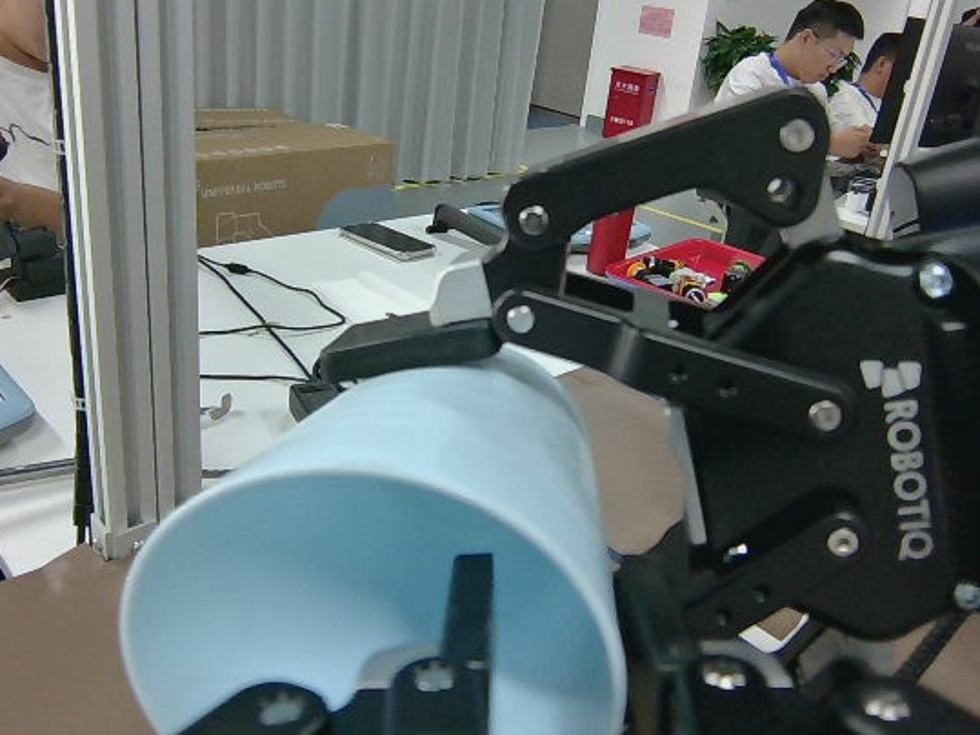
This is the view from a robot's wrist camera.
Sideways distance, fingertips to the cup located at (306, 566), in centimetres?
Left: 5.3cm
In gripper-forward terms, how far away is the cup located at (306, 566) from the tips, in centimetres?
1.0cm
